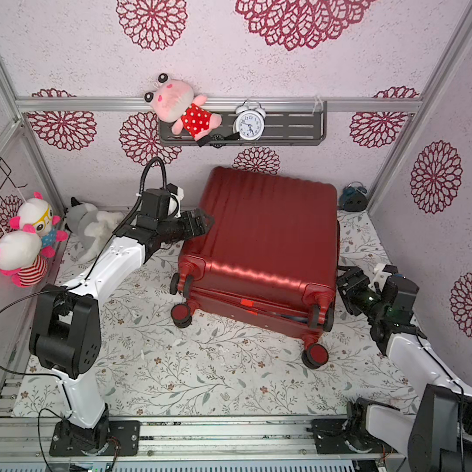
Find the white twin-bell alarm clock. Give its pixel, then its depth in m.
(250, 118), 0.921 m
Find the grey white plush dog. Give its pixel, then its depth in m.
(84, 220), 1.076 m
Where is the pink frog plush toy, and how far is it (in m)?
(178, 104), 0.849 m
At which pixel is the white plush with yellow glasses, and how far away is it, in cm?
(34, 215), 95.2 cm
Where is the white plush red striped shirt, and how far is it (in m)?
(16, 253), 0.867 m
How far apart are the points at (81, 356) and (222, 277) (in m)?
0.398
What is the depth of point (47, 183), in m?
1.138
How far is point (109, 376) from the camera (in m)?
0.850
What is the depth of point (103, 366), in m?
0.868
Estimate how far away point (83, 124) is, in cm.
100.9
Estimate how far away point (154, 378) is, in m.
0.847
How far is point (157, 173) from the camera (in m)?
1.162
